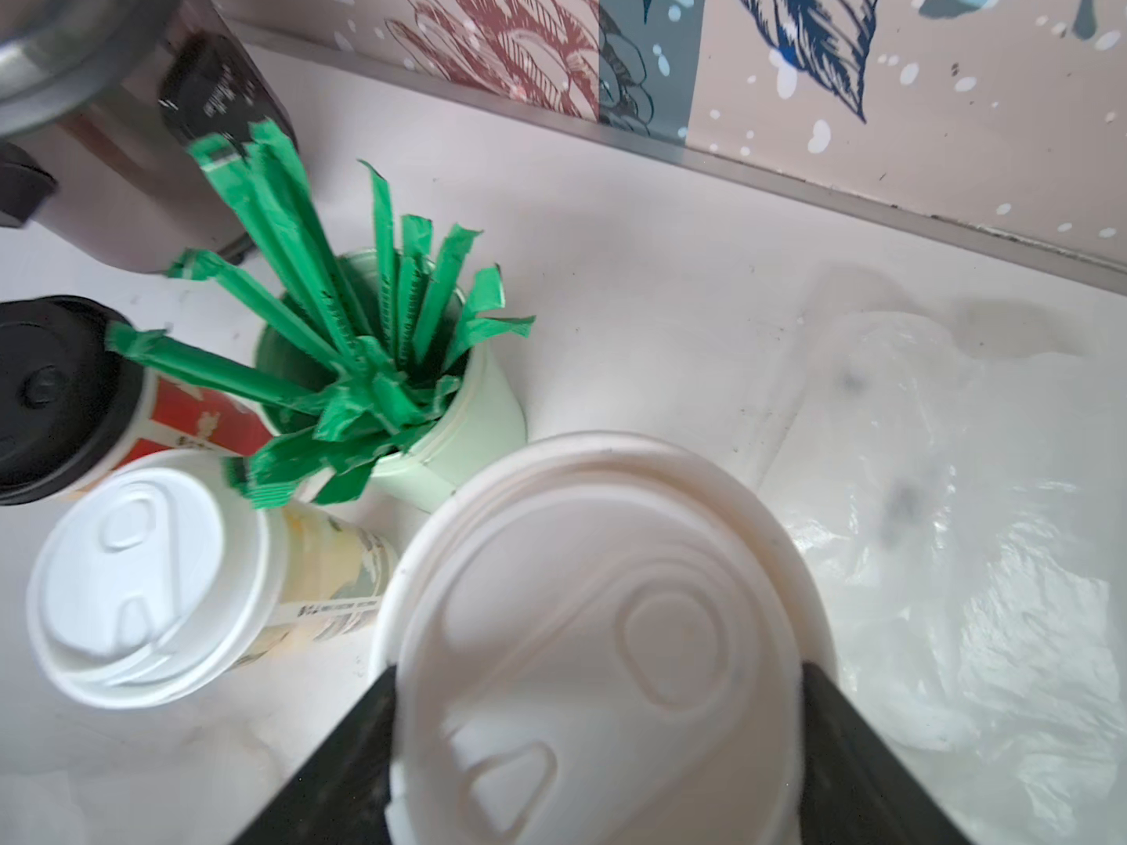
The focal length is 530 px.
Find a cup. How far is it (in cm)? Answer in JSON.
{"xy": [180, 583], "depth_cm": 19.1}
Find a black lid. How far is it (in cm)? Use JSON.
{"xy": [19, 398], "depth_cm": 21.5}
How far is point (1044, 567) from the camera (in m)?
0.303
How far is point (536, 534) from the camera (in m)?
0.095
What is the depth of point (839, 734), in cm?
7.2
